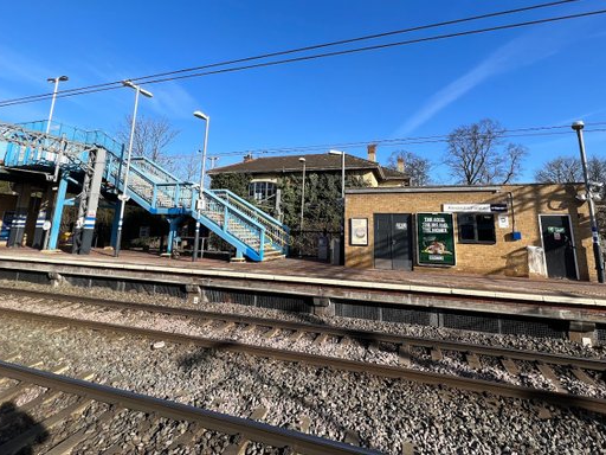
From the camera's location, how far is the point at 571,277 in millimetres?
12011

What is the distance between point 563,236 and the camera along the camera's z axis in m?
12.2

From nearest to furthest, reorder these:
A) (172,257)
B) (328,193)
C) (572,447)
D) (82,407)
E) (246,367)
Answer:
(572,447) → (82,407) → (246,367) → (172,257) → (328,193)

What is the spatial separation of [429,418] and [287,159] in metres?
30.6

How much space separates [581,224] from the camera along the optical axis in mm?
11958

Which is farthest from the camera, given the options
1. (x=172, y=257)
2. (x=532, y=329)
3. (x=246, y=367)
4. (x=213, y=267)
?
(x=172, y=257)

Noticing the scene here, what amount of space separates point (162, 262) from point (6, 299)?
490cm

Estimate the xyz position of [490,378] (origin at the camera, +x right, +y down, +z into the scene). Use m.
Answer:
(3.02, 2.42, 4.78)

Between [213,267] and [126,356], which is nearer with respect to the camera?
[126,356]

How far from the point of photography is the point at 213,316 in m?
7.71

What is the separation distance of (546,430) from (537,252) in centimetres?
1137

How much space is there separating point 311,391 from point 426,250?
11145 mm

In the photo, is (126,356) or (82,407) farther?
(126,356)

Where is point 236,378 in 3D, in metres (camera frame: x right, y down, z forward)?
(-0.99, 2.27, 4.69)

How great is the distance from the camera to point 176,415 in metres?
3.56

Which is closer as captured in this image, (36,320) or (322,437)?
(322,437)

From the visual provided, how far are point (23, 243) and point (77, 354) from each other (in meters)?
23.2

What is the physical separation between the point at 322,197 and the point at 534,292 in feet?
64.3

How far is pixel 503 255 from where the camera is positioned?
42.0ft

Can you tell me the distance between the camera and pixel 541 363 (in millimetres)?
5329

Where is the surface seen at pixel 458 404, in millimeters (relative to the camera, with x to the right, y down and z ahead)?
(2077, 2352, 3983)

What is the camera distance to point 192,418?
348cm

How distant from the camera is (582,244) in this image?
11.9 meters
